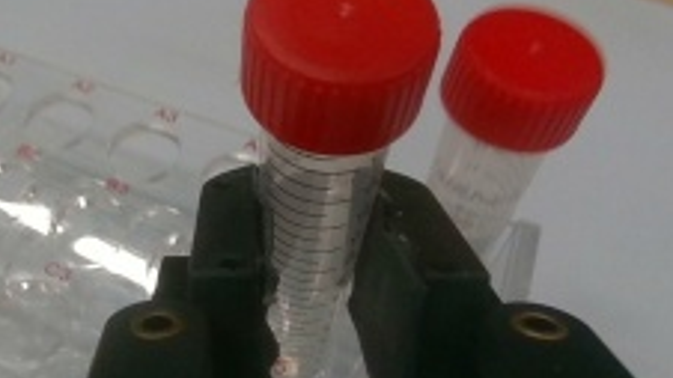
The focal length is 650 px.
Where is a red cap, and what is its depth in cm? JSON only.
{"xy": [340, 19], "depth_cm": 6.3}
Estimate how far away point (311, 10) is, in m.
0.06
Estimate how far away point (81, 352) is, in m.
0.12
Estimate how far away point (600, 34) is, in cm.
29.0
